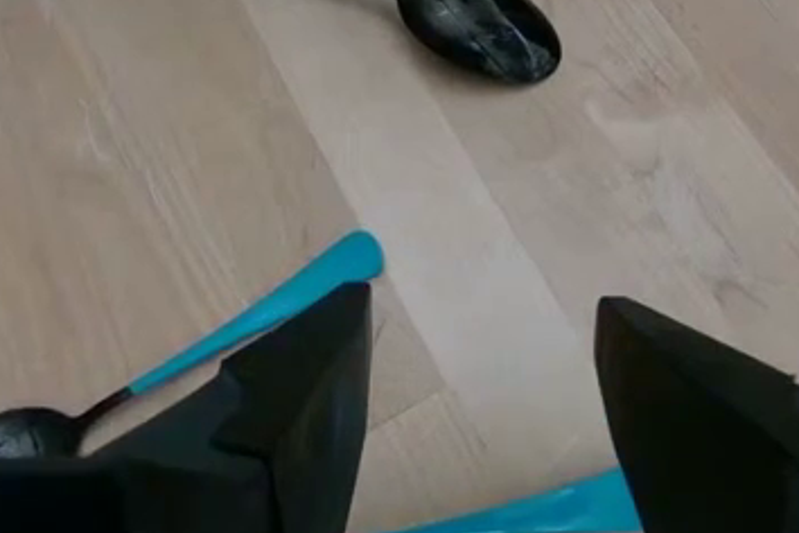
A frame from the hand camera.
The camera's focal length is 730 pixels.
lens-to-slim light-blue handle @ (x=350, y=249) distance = 25.8cm.
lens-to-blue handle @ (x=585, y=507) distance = 22.2cm.
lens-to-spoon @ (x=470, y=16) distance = 27.4cm.
